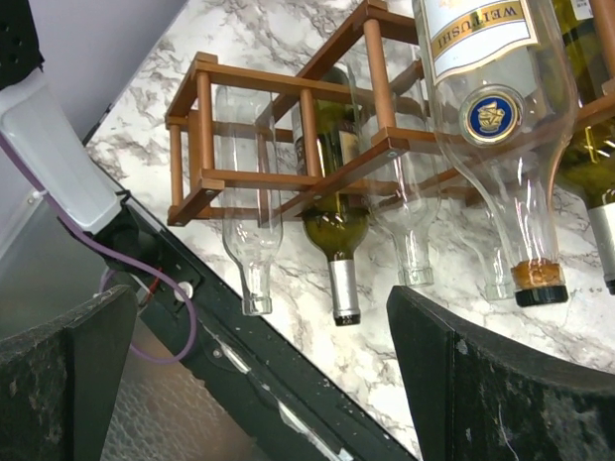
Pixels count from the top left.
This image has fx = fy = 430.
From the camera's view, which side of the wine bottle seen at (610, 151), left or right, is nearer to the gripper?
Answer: left
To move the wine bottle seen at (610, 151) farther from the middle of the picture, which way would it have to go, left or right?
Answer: right
